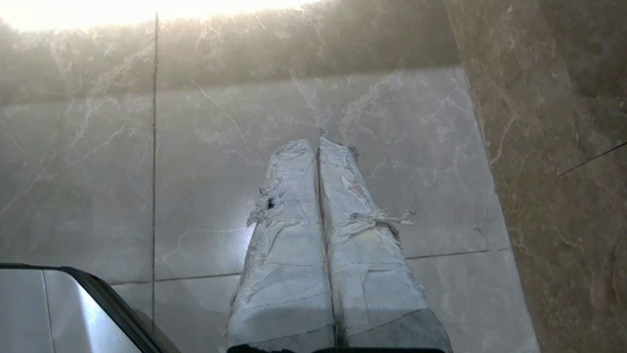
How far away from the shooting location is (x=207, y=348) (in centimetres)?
58.9

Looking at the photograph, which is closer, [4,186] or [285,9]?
[4,186]

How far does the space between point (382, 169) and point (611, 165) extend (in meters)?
0.310

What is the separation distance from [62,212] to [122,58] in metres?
0.298

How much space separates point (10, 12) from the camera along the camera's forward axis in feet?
2.408

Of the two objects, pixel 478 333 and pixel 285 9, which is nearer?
pixel 478 333

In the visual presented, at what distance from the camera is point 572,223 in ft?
1.806

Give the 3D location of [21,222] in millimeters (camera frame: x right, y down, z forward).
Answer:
(-469, 74, 613)

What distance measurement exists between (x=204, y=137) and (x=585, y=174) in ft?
1.797

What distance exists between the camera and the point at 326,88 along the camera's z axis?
2.434ft

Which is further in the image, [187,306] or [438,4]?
[438,4]

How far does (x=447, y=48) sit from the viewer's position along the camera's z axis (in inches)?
31.50

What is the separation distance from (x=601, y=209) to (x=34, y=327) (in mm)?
623

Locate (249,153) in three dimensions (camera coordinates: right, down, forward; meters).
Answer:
(-0.110, -0.039, 0.687)

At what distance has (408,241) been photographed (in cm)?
66.8

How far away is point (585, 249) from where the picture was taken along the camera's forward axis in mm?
531

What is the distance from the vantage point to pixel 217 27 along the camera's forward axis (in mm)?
762

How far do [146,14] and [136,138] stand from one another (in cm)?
25.9

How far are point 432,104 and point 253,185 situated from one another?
355mm

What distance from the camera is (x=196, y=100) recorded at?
0.710 metres

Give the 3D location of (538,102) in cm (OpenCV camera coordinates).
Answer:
(30.9, -10.2, 58.7)
